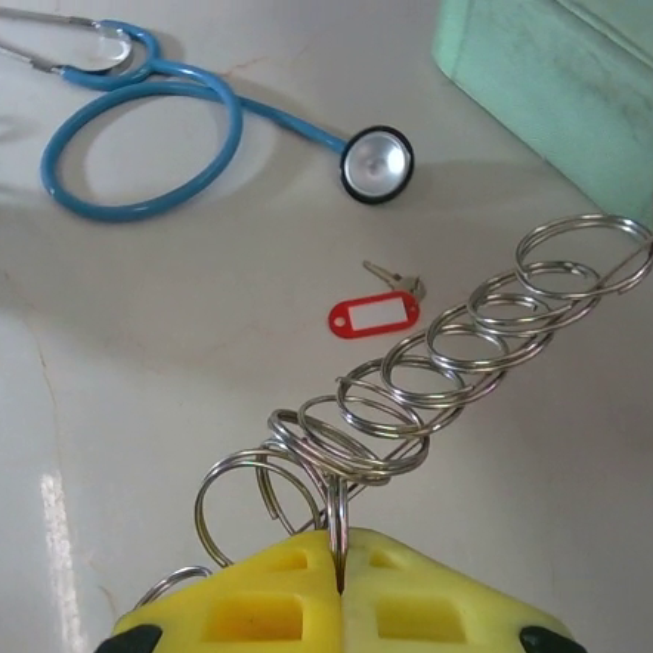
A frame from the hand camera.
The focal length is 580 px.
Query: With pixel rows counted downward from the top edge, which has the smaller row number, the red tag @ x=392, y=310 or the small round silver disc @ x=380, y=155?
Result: the small round silver disc
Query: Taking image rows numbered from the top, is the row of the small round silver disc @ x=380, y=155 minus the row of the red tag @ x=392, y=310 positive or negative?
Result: negative
